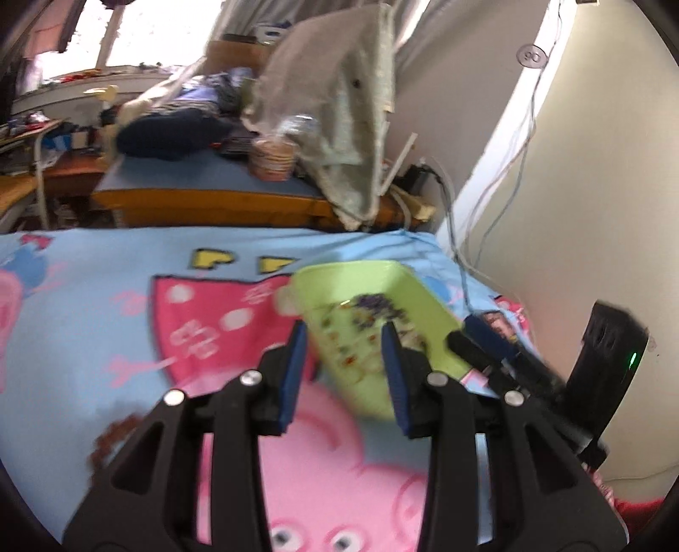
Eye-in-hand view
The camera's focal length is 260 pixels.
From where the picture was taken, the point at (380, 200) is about 55.2 centimetres away.
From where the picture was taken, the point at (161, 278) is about 23.6 centimetres away.
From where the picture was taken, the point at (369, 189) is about 43.8 centimetres away.
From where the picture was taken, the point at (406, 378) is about 7.9 centimetres away.
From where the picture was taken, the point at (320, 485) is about 14.5 centimetres away.
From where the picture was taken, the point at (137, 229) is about 27.0 centimetres away.
